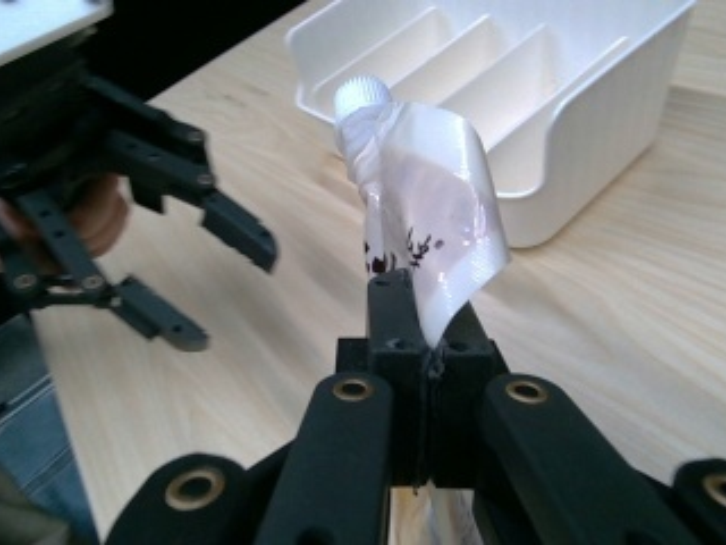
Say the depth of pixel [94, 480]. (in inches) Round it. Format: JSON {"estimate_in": 11}
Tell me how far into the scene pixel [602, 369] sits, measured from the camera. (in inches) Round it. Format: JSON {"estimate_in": 9}
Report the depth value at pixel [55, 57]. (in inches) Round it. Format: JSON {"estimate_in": 8}
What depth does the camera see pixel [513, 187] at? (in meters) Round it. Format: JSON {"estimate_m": 0.26}
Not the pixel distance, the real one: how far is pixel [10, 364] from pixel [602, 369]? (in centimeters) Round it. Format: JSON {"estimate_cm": 154}
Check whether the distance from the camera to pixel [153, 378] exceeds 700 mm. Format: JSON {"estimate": false}
